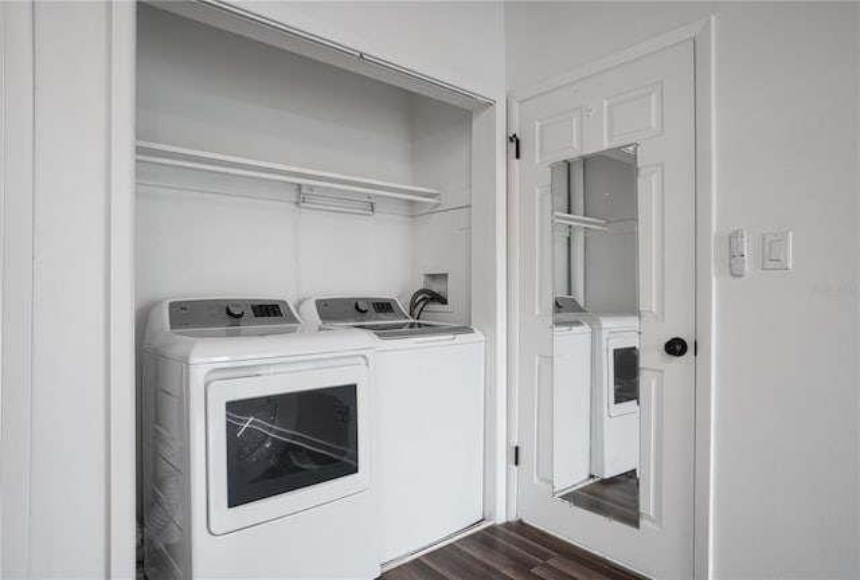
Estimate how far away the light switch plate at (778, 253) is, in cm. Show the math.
Edges: (776, 232), (776, 270)
Real size ≈ 12.3 cm
Size in the image = 270 - 232 = 38 px
Focal length ≈ 490 px
Depth = focal length · real size / size in the image = 490 · 12.3 / 38 = 158.6 cm
